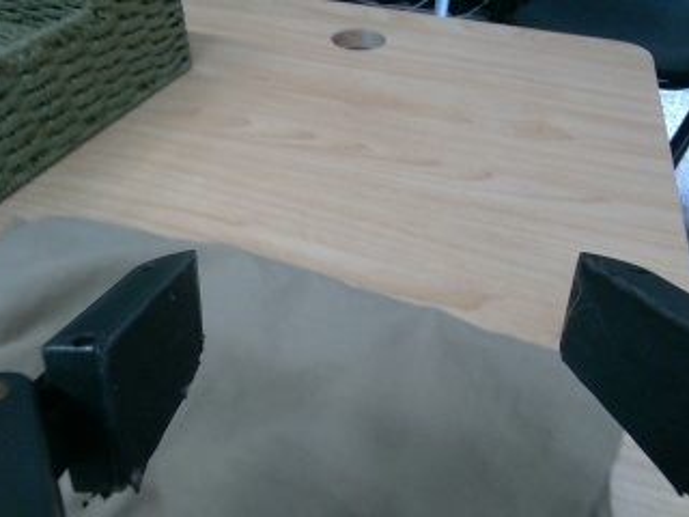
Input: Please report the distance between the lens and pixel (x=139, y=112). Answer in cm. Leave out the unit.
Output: 33.4
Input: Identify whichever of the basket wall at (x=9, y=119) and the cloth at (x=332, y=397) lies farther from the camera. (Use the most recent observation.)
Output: basket wall
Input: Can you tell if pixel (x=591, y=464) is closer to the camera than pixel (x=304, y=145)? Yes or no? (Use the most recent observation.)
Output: yes
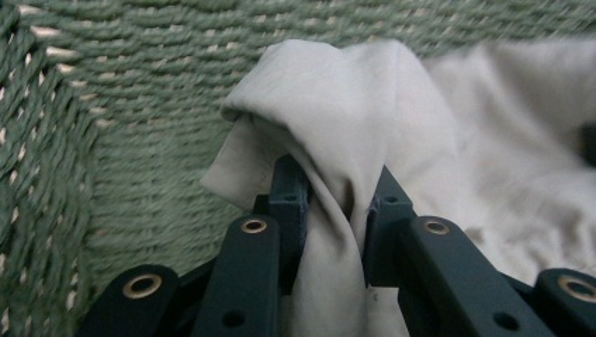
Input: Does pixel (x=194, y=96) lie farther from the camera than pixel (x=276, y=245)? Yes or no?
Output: yes
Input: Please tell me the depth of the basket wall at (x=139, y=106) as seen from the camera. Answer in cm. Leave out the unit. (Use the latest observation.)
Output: 16.8
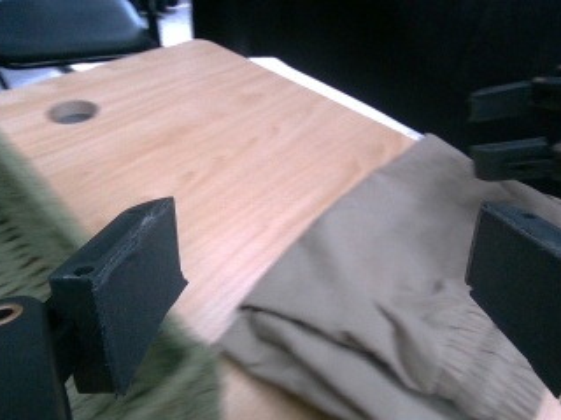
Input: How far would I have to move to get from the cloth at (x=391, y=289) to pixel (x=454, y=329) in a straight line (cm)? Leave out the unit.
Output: 4.9
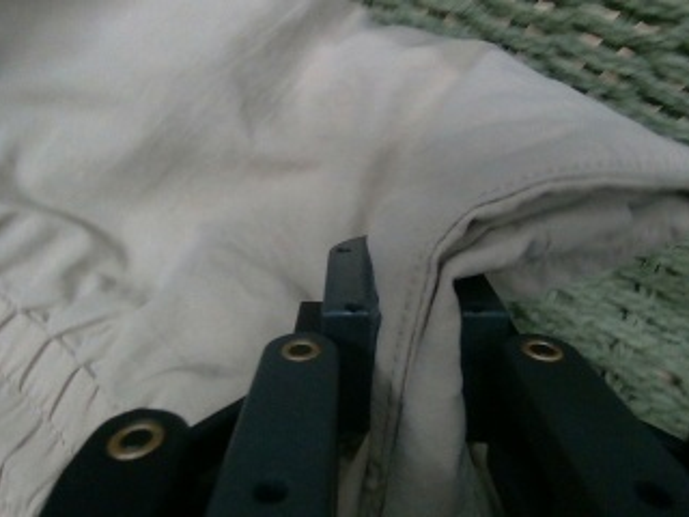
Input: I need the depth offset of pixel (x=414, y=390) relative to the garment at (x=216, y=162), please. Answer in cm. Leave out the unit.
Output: -6.0
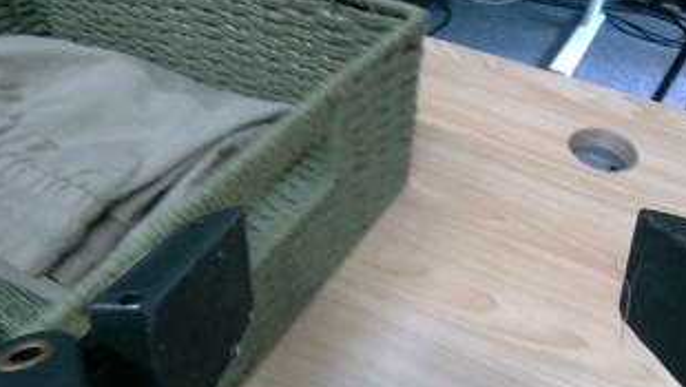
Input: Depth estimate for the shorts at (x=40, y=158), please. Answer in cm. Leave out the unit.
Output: 30.3
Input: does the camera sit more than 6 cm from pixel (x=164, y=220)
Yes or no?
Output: yes
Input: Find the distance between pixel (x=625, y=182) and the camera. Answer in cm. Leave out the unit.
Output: 31.6
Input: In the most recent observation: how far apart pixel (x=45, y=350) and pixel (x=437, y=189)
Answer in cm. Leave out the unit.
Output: 27.8
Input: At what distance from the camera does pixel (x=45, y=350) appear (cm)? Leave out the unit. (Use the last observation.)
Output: 6.3
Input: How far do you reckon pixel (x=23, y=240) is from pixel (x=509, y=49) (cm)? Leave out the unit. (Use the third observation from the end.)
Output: 107.6
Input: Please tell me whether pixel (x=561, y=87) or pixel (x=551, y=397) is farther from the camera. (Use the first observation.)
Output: pixel (x=561, y=87)
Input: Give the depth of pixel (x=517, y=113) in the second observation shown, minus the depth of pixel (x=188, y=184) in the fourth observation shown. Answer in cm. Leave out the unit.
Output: 3.5
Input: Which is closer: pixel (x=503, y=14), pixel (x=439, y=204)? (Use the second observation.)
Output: pixel (x=439, y=204)
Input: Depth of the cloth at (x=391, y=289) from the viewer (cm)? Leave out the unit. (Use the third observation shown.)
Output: 26.1
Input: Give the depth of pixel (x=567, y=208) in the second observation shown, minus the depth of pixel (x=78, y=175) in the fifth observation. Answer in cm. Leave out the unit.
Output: -15.6
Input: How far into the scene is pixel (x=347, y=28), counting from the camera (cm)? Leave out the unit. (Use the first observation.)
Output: 44.5
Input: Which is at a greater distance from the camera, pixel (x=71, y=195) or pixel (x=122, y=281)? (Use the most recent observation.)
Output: pixel (x=71, y=195)
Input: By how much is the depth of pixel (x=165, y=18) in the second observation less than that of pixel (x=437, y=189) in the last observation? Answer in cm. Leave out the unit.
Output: 18.6
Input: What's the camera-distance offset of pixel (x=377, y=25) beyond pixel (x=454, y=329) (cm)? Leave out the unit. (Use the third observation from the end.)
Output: 96.4
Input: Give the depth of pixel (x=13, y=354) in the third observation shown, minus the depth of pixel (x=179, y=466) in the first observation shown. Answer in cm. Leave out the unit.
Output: -10.1
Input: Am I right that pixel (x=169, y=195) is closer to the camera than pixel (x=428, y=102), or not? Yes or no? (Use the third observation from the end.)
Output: yes
